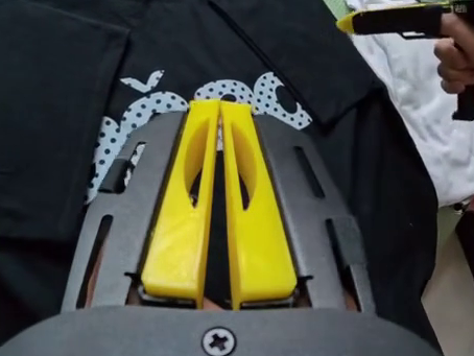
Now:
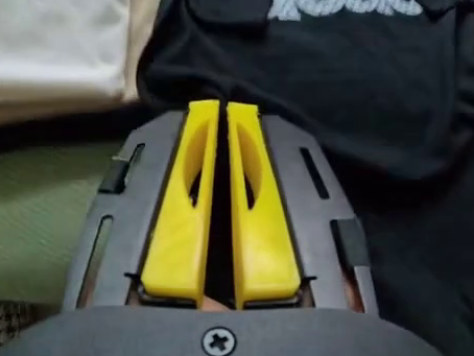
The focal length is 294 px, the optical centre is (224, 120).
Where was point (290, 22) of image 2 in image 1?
hidden
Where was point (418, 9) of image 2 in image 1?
[305, 120]
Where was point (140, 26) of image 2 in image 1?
out of view
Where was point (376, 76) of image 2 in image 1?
hidden
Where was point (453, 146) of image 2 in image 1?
hidden
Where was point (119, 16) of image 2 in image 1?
out of view
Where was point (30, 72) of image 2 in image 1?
out of view
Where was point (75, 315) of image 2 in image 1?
on the gripper
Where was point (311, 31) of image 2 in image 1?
hidden
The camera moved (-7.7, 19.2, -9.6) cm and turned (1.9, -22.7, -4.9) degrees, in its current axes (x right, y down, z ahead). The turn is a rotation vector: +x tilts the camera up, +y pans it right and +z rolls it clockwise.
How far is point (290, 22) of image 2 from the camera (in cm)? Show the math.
In image 1: hidden, so can't triangulate
Depth by eye ≈ 33.8 cm
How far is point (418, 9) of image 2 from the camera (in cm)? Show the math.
In image 1: (305, 120)
Lens distortion: too large to triangulate
Depth by eye ≈ 36.9 cm
